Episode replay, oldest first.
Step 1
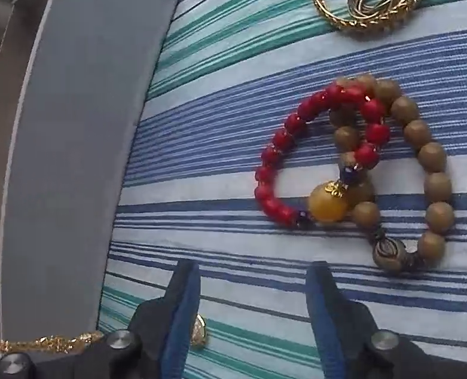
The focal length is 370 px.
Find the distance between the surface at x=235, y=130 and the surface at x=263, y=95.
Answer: around 1.0 inches
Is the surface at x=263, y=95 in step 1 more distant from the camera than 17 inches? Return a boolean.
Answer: false
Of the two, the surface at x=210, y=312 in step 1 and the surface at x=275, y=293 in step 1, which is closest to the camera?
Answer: the surface at x=275, y=293 in step 1
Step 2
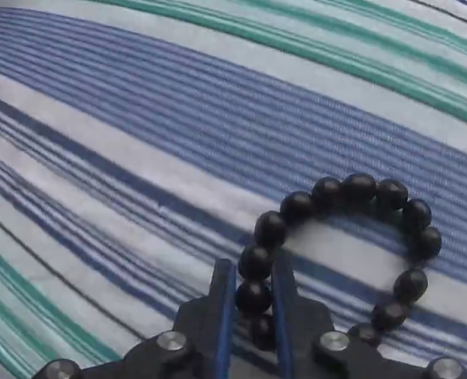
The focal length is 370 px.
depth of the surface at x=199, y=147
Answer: around 6.4 inches
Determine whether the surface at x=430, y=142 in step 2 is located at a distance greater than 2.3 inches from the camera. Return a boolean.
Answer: true
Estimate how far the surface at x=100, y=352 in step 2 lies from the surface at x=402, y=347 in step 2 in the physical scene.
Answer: around 5.0 inches
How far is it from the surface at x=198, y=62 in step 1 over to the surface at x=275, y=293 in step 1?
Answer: around 6.0 inches
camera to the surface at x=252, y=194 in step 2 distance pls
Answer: around 6.0 inches
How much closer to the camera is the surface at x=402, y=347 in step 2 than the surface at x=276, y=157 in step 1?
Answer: 2.1 inches
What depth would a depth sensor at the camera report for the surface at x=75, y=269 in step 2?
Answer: around 6.2 inches
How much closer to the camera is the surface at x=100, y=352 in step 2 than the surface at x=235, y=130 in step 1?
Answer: 2.3 inches
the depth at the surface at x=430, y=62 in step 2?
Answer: around 6.0 inches
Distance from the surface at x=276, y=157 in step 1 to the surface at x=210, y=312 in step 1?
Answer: around 3.9 inches
